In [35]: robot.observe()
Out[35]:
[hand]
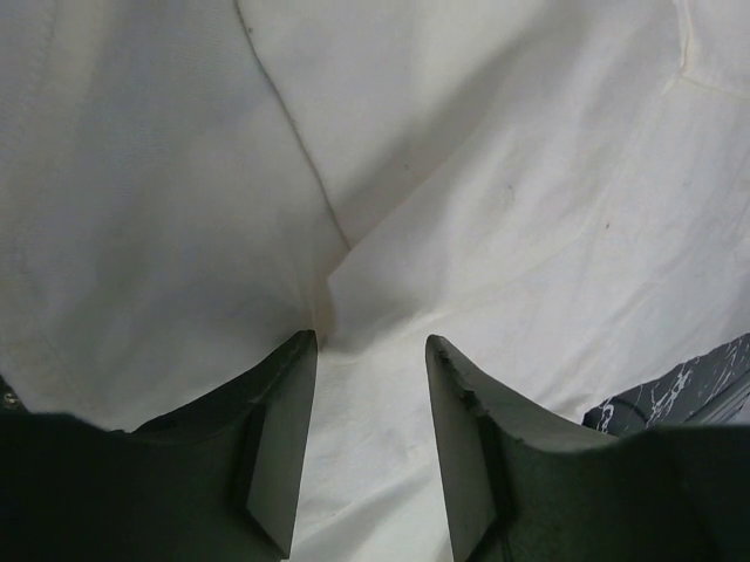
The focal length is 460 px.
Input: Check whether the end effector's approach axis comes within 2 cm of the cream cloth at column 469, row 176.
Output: No.
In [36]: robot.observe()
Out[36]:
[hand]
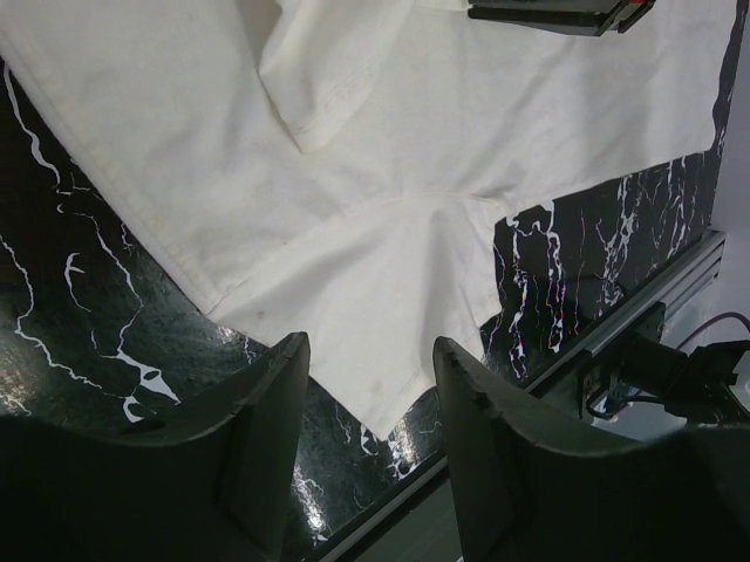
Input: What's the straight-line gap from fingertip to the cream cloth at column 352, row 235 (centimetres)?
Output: ~14 cm.
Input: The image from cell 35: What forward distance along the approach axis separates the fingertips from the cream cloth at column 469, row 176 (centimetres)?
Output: ~4 cm.
